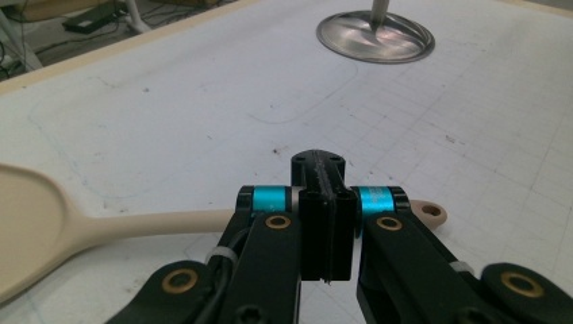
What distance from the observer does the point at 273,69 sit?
31.6 centimetres

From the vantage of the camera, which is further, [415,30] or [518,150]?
[415,30]

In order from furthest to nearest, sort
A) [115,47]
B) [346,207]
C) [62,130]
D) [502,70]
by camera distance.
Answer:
[115,47]
[502,70]
[62,130]
[346,207]

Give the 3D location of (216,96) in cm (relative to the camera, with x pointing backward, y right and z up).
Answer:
(-28.0, -6.5, 6.2)

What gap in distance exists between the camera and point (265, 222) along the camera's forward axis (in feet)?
0.217

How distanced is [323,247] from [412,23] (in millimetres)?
415

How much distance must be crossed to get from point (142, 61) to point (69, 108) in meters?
0.096

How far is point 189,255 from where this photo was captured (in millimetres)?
170

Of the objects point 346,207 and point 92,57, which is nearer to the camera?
point 346,207

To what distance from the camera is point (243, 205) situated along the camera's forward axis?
7.9 centimetres

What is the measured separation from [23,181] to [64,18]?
2.244 meters

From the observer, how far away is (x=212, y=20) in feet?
1.337

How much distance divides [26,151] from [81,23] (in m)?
1.977

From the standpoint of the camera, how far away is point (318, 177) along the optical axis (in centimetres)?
8.3

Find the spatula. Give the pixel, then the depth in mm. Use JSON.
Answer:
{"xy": [135, 223], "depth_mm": 177}

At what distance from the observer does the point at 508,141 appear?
24.3 cm

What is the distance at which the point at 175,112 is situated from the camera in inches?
10.31

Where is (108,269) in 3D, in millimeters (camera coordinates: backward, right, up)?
(-163, -99, -61)
